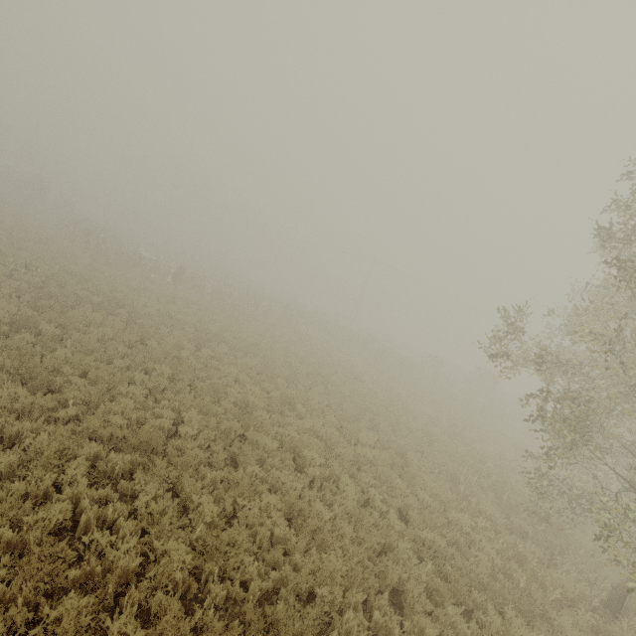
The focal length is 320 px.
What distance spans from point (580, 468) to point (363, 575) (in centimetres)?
1408

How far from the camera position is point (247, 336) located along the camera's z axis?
19.8 m

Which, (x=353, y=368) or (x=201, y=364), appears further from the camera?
(x=353, y=368)

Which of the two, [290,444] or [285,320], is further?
[285,320]

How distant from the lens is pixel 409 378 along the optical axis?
28672 mm

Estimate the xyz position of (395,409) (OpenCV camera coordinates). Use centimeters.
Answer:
(405, 483, 1670)

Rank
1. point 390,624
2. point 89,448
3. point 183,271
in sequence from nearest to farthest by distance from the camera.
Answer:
point 390,624 → point 89,448 → point 183,271

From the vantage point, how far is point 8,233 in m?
19.2

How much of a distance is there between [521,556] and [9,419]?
12531 millimetres

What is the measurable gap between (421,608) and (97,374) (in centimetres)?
916

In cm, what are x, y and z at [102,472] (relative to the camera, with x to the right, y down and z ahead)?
(-409, 293, 604)

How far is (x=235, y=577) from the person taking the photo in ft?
17.1

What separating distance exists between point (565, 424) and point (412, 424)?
8343mm

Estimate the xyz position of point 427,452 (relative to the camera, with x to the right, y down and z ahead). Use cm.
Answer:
(458, 562, 1327)

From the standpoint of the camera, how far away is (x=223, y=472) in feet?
23.8

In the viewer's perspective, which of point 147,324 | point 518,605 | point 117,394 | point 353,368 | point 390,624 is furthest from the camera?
point 353,368

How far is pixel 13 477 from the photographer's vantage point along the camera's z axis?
5309 millimetres

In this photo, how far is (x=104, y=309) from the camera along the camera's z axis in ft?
45.2

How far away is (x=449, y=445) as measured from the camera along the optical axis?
14.8 m

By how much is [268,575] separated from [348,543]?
1.83 m

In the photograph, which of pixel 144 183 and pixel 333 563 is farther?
pixel 144 183

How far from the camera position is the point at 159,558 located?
16.0 feet
